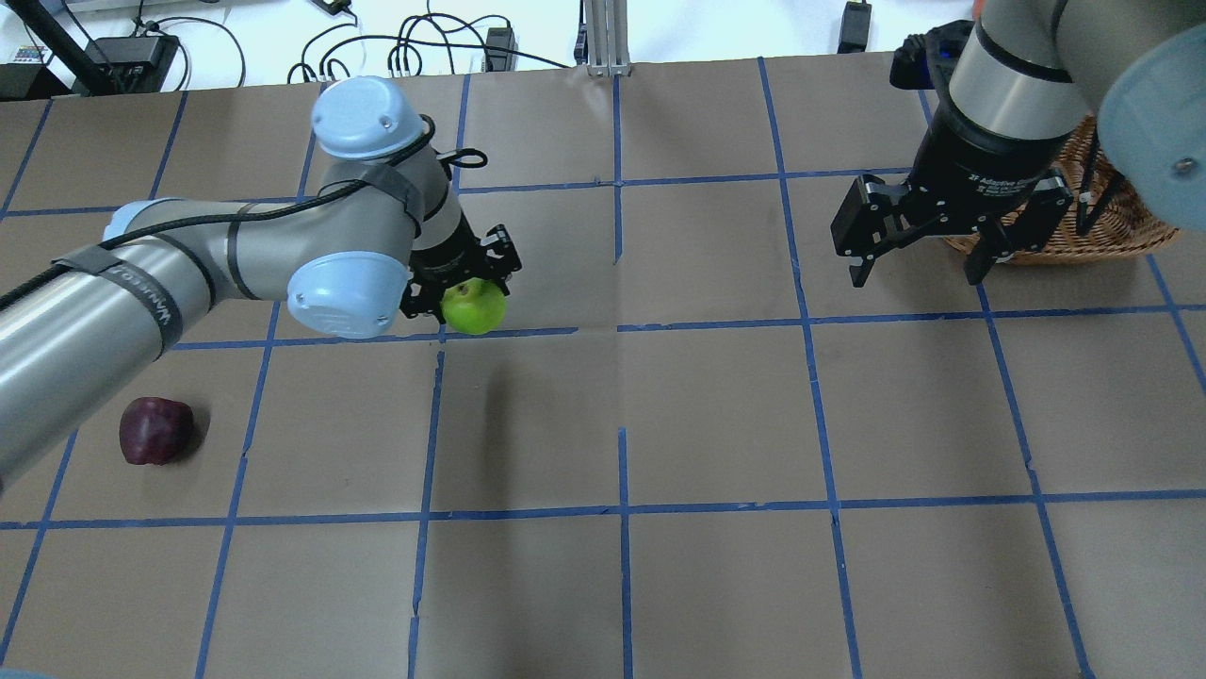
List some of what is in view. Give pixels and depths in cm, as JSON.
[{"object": "dark purple apple", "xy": [154, 429], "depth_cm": 79.0}, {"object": "aluminium frame post", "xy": [608, 51], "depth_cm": 102.6}, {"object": "black power adapter", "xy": [855, 30], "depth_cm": 115.4}, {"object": "black power brick", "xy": [497, 60], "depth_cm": 116.3}]
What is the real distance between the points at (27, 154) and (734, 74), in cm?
116.4
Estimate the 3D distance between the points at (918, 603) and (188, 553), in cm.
85.2
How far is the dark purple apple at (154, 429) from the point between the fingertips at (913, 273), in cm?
84.8
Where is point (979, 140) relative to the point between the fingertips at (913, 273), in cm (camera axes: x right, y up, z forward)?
-3.4, 6.2, -15.5
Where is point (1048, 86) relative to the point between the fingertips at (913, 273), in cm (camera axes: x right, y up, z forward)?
-2.3, 7.7, -19.8
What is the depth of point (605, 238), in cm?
94.0
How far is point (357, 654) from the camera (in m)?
0.738
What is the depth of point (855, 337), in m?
0.862
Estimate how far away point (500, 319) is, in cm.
90.1
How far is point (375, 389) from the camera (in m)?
0.868
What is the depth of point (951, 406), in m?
0.816
